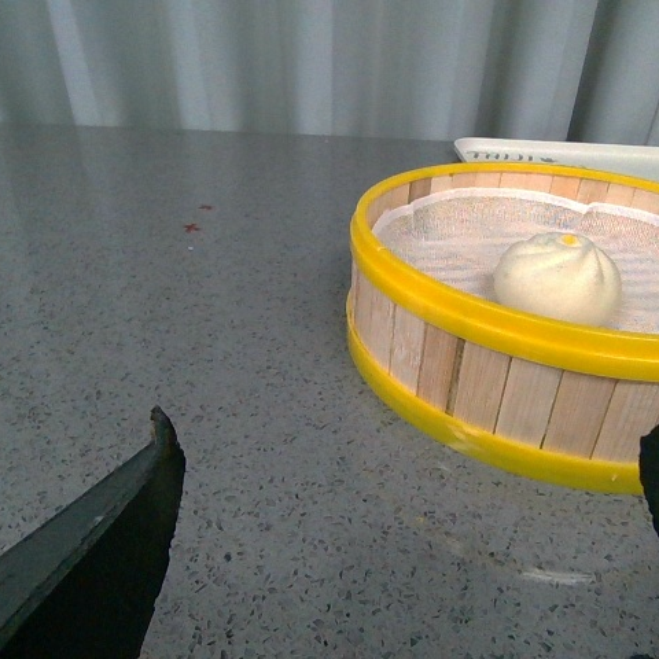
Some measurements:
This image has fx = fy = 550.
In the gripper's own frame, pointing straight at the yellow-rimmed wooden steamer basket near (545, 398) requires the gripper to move down.
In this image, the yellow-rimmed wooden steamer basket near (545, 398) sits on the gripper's right.
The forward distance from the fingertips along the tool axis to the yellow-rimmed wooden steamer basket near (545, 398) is 79 millimeters.
